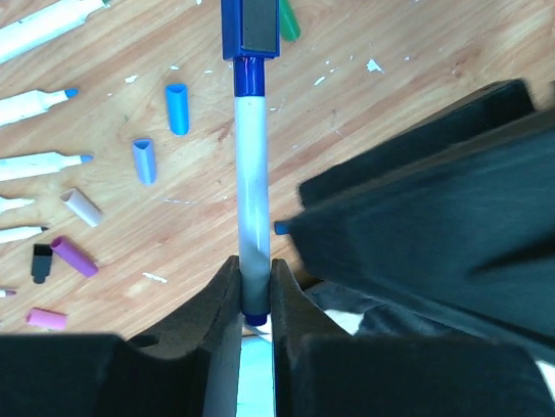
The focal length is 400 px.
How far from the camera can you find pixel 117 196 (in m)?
0.29

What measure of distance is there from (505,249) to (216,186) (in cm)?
25.6

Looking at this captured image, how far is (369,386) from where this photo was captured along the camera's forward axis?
3.1 centimetres

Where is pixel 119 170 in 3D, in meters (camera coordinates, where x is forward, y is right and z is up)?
(0.272, -0.109, 0.026)

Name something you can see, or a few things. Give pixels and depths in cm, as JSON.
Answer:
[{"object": "blue cap", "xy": [249, 16], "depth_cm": 10.4}, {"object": "white-barrelled pen", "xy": [249, 178], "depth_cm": 11.7}]

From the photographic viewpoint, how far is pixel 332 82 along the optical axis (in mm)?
286

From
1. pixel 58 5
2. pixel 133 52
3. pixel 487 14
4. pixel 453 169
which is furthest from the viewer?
pixel 487 14

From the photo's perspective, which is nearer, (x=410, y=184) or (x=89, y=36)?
(x=410, y=184)

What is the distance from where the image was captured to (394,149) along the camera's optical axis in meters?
0.12

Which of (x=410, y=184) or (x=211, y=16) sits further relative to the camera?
(x=211, y=16)

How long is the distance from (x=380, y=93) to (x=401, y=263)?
0.833ft

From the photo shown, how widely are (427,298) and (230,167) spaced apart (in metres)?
0.24

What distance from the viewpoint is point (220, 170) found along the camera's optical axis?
0.30 m

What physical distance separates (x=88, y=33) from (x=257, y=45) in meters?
0.15

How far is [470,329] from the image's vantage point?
0.08 meters

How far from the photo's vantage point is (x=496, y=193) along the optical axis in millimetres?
72

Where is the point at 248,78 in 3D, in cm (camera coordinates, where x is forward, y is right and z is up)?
(11.0, -0.8, 3.6)

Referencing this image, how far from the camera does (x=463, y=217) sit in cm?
7.4
